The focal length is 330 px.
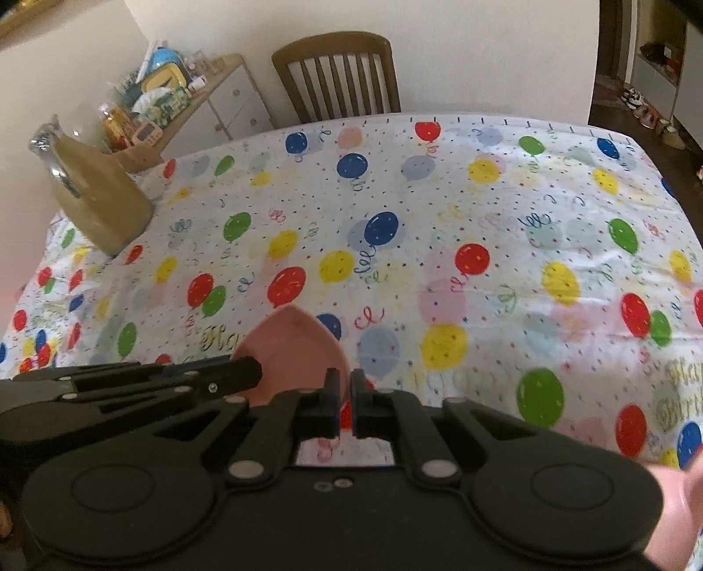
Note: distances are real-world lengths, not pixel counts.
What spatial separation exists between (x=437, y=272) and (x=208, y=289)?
0.904ft

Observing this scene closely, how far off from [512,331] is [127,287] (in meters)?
0.526

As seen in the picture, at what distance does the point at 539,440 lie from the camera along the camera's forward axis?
0.195ft

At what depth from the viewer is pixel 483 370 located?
0.260m

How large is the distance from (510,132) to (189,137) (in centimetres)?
79.7

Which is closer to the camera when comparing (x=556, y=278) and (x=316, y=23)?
(x=556, y=278)

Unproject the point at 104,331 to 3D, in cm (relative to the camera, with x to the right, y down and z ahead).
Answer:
(-37.3, 5.0, 40.7)

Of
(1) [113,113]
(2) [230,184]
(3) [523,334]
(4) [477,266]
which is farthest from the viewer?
(1) [113,113]

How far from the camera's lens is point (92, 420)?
0.078 metres

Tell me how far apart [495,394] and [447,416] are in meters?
0.199

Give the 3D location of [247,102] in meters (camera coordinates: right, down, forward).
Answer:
(-0.356, -0.719, 0.999)

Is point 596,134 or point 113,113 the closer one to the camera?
point 596,134

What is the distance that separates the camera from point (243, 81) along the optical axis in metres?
0.960

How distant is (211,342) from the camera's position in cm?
34.6

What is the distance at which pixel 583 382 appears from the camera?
22.5cm

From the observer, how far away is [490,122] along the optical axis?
1.386ft

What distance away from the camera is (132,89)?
0.737 meters

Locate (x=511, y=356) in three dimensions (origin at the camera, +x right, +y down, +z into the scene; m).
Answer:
(0.147, 0.050, 0.258)

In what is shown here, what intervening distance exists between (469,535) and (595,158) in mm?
517

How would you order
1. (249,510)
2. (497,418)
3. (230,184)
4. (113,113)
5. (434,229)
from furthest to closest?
1. (113,113)
2. (230,184)
3. (434,229)
4. (497,418)
5. (249,510)

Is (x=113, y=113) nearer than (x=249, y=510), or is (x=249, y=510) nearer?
(x=249, y=510)

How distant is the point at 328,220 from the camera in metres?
0.392

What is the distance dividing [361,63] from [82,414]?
114.5 centimetres
